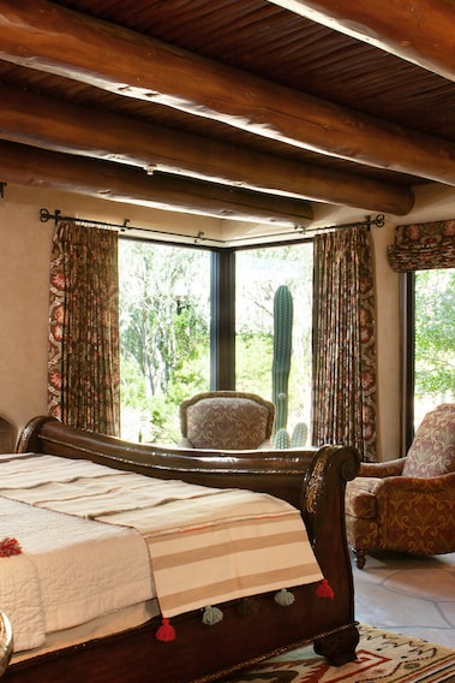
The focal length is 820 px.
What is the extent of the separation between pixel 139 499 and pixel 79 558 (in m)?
0.70

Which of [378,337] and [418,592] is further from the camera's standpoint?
[378,337]

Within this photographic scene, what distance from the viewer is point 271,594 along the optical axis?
10.7 feet

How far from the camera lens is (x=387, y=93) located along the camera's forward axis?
14.7 feet

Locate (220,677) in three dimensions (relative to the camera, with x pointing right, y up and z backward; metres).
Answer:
(-0.03, -1.26, -3.09)

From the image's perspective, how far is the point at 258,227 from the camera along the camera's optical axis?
746cm

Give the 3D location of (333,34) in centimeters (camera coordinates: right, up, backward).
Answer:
(47, 136, -362)

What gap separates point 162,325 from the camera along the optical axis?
7387 millimetres

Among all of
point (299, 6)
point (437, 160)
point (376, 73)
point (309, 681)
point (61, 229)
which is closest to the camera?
point (299, 6)

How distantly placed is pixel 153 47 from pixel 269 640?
8.33ft

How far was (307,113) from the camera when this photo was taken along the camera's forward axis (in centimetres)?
436

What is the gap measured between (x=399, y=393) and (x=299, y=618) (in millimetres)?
3671

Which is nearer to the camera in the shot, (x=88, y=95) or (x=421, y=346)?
(x=88, y=95)

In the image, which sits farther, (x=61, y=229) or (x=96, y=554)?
(x=61, y=229)

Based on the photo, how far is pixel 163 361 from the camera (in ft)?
24.3

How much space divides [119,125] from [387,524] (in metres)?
2.91

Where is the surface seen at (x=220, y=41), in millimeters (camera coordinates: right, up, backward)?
(-34, 1358, -3695)

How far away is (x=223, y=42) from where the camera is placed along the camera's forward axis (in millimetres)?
3709

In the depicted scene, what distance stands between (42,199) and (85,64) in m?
3.05

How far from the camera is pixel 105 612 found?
2.68 meters

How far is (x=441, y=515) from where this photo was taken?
206 inches

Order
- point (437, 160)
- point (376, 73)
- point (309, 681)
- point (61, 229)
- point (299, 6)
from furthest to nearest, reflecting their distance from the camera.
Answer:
point (61, 229)
point (437, 160)
point (376, 73)
point (309, 681)
point (299, 6)

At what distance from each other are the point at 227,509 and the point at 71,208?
3841mm
